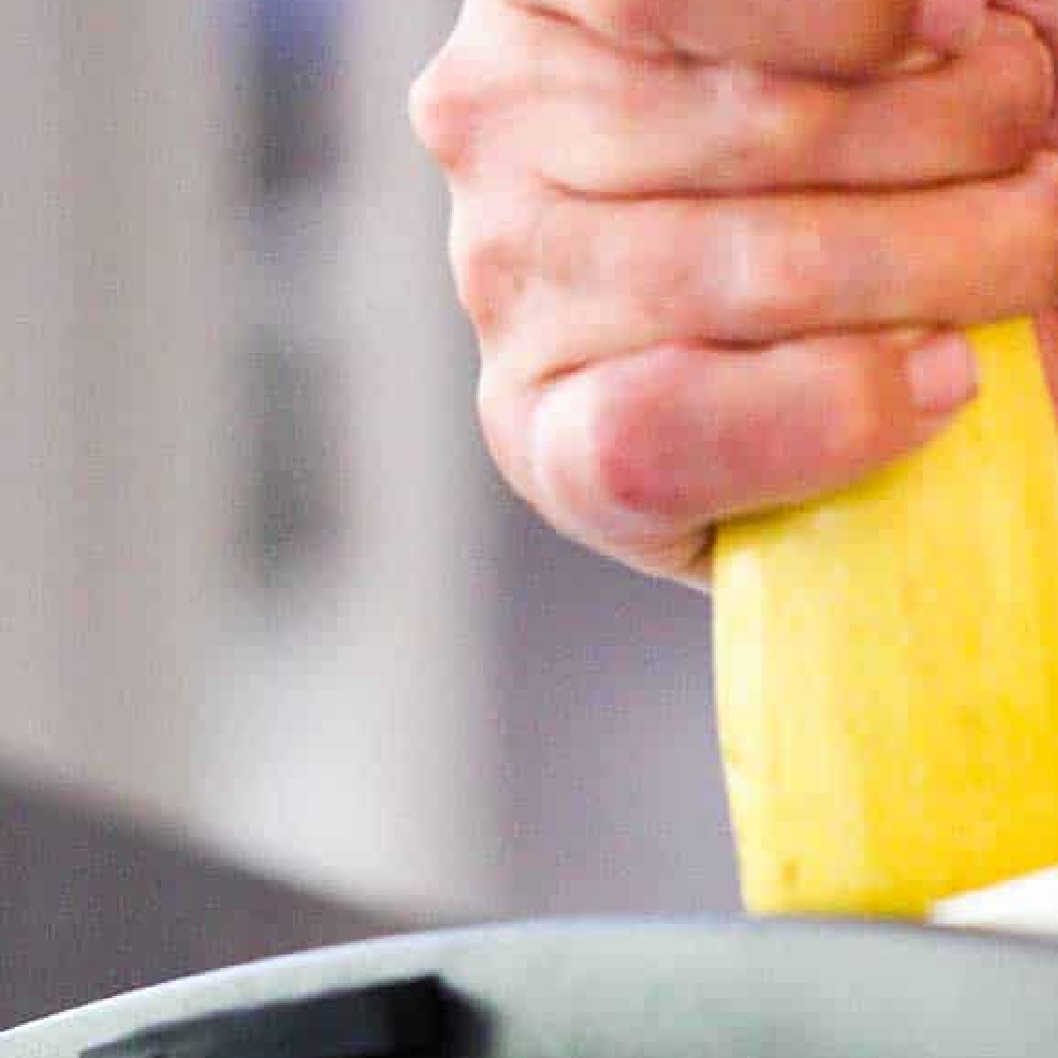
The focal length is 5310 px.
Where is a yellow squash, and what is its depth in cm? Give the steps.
Position in the image: (914, 669)
Edges: (839, 910), (1024, 323)
Size in the image = sqrt((1024 - 839)^2 + (910 - 323)^2) = 615 px
Physical size ≈ 7.7 cm
Depth = focal length * physical size / size in the image = 5310 * 7.7 / 615 = 66.5 cm
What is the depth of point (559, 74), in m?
0.682
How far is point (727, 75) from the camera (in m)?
0.666
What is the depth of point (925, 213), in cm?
67.4
